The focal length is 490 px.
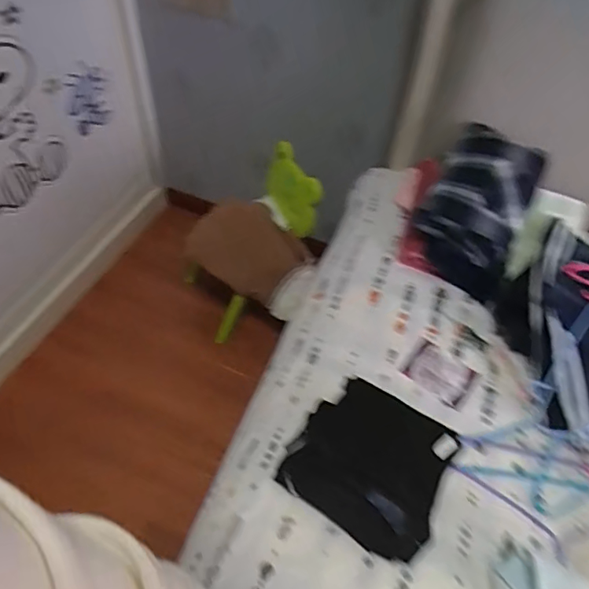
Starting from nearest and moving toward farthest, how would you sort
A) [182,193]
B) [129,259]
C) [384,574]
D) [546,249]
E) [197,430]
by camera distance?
1. [384,574]
2. [546,249]
3. [197,430]
4. [129,259]
5. [182,193]

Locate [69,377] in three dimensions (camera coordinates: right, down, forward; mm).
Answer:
(-641, 238, 1390)

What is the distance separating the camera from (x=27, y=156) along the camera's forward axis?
123.2 cm

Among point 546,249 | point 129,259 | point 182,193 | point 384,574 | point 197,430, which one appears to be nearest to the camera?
point 384,574

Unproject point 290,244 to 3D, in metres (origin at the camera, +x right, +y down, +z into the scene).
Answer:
(-0.012, -0.145, 1.439)

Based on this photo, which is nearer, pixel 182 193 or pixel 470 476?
pixel 470 476

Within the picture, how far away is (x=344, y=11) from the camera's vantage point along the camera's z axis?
4.188ft

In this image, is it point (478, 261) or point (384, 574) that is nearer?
point (384, 574)

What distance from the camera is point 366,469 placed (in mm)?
673

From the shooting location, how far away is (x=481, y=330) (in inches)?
35.99

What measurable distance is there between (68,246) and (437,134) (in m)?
1.104

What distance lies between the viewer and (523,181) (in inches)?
37.59

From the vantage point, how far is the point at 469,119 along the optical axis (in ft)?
3.416

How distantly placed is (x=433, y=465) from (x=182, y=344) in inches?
38.55

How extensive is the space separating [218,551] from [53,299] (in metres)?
1.114

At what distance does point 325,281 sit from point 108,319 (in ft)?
2.617

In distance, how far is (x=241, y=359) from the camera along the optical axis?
1.485 m

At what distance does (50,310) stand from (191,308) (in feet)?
1.430

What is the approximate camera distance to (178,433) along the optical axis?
4.516ft

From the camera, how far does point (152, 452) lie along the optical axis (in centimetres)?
135.1

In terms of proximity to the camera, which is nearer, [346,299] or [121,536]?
[121,536]

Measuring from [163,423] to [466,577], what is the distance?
94.1 centimetres

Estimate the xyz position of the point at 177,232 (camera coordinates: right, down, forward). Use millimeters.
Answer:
(-379, -201, 1585)
